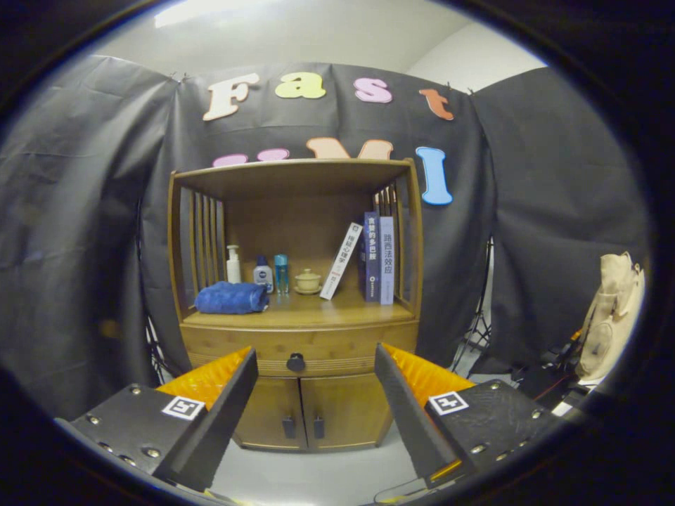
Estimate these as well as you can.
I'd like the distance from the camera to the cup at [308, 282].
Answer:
0.70 m.
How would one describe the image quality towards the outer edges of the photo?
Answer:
The edges are curved by wide-angle distortion and fade into a dark circular border.
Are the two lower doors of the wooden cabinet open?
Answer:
No, they are closed.
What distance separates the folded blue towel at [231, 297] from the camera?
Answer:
0.49 m.
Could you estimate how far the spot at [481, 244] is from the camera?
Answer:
1.00 m.
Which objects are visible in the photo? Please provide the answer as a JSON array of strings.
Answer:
["wooden cabinet", "blue towel", "white pump bottle", "small bottles", "lidded cup", "books", "colourful letters", "black curtains", "beige bag-like item", "gripper fingers"]
